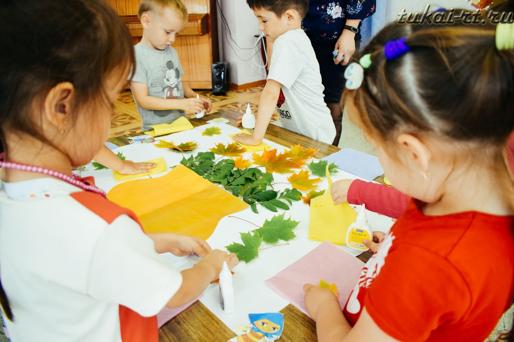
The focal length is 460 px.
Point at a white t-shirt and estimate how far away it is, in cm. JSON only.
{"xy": [300, 87], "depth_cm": 154.4}
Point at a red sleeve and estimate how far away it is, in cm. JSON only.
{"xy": [378, 198], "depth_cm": 95.3}
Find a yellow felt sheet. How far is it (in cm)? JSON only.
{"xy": [177, 203], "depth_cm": 107.5}
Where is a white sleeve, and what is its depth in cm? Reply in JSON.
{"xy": [131, 270], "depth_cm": 61.0}
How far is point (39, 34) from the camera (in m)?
0.593
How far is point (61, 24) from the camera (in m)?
0.607
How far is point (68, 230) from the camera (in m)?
0.610
